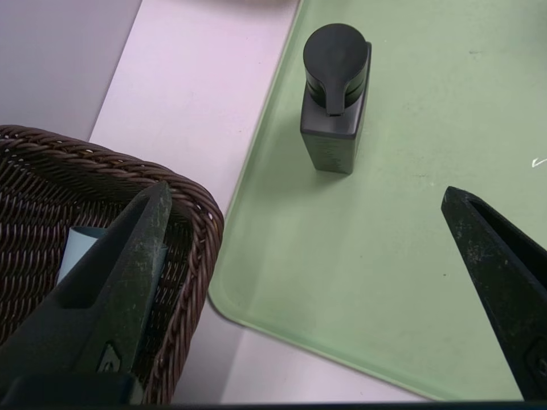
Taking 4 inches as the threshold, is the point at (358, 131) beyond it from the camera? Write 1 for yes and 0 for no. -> 1
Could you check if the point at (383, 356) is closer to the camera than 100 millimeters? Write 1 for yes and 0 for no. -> 0
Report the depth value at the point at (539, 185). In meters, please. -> 0.274 meters
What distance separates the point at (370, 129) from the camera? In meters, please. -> 0.309 meters
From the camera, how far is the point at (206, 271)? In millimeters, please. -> 223 millimeters
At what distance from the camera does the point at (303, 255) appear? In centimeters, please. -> 30.6 centimeters
